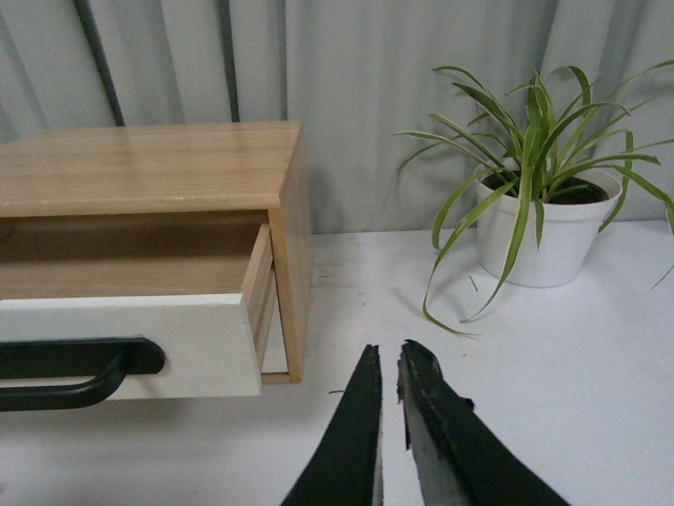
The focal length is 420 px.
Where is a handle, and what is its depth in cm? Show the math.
Position in the image: (122, 355)
Endpoints: (80, 339), (83, 406)
Size in pixels = √((83 - 80)² + (406 - 339)²) = 67 px
Physical size ≈ 3.9 cm
Depth = focal length × physical size / size in pixels = 420 × 3.9 / 67 = 24.4 cm
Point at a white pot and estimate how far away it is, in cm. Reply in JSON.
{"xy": [553, 264], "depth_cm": 55.3}
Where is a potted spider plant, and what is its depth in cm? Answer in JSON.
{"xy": [534, 181], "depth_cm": 53.5}
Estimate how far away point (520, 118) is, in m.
0.613
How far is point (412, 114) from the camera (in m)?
0.614
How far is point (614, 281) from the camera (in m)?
0.591
